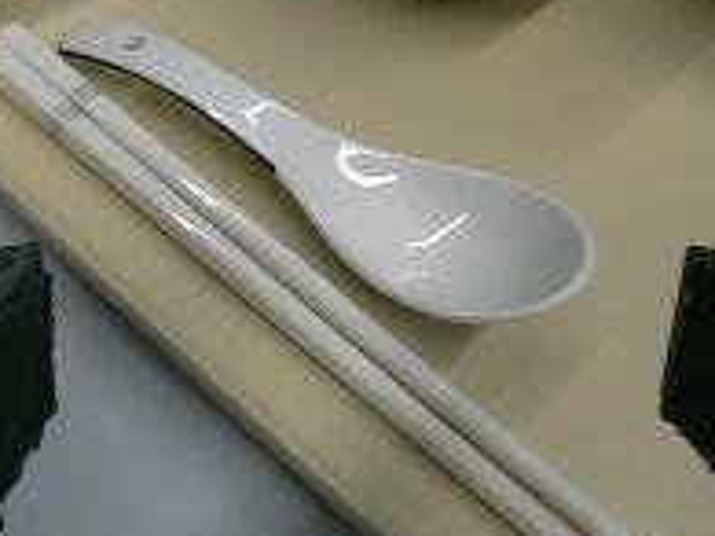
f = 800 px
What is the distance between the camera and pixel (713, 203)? 220 mm
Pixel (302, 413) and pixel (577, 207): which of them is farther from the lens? Pixel (577, 207)
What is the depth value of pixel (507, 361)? 177 mm
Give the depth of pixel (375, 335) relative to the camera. 170 mm
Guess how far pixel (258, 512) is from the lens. 149 mm
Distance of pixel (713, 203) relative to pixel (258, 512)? 148 mm
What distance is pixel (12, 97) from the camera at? 183 mm
